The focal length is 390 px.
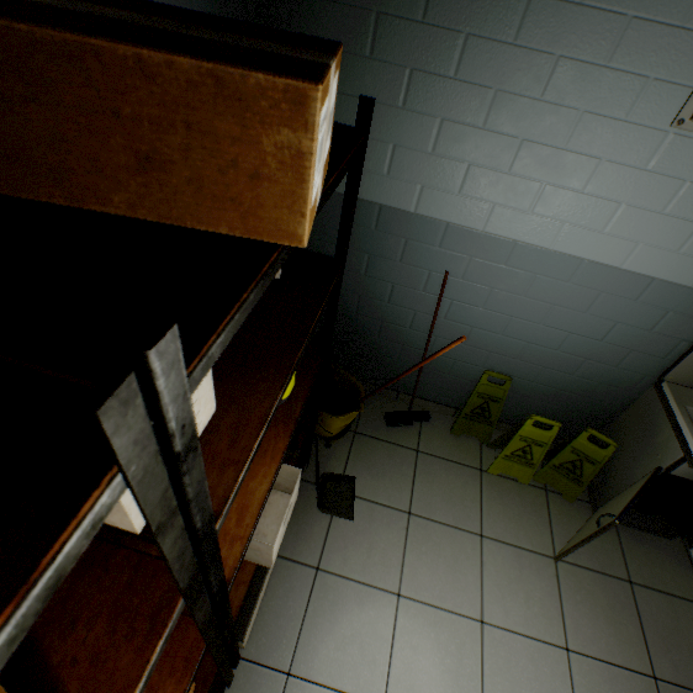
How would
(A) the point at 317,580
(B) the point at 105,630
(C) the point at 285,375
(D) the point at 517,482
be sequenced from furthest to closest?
1. (D) the point at 517,482
2. (A) the point at 317,580
3. (C) the point at 285,375
4. (B) the point at 105,630

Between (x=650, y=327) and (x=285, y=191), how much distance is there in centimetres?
261

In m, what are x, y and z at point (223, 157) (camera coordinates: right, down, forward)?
(-0.19, -0.30, 0.62)

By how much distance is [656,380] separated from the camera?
2.62 metres

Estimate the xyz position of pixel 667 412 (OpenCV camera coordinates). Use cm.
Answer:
(200, 41, 243)

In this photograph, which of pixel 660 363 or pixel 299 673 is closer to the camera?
pixel 299 673

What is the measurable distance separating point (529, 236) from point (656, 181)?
0.59 meters

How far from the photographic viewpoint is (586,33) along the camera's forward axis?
5.27 feet

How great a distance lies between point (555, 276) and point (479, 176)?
77 centimetres

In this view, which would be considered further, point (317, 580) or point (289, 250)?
point (317, 580)

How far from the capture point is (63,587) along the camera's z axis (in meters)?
0.73

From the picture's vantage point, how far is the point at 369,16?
174 centimetres

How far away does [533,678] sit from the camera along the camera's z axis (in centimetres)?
213

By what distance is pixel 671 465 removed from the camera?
2298mm

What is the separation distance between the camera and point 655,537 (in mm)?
2832

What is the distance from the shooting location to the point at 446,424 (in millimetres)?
3255

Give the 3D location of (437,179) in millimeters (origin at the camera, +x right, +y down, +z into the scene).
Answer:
(490, -900, 2120)

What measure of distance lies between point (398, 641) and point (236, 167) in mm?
2482

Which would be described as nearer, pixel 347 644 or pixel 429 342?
pixel 347 644

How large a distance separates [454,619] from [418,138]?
266 cm

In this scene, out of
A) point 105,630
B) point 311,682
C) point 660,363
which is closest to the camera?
point 105,630

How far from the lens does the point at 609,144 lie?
1834 mm

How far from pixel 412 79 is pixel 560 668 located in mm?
3190
